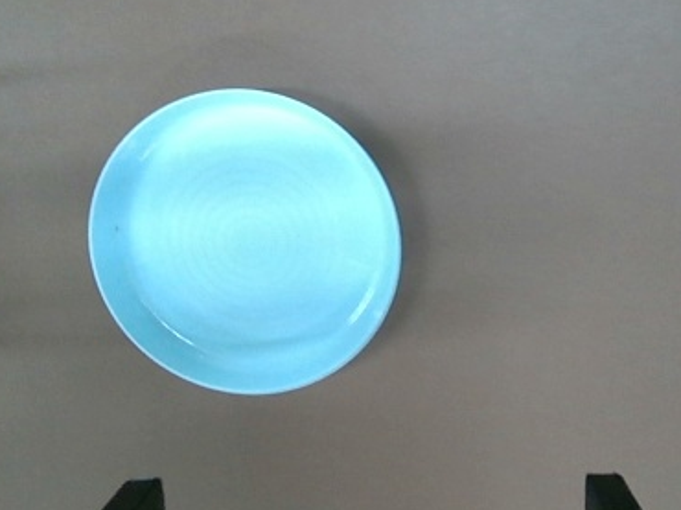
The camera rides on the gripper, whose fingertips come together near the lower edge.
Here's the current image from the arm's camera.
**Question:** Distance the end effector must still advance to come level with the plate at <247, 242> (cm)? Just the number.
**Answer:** 27.9

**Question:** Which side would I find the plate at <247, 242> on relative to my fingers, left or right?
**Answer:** left

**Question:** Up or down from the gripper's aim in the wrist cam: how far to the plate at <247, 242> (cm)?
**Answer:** up 2.0

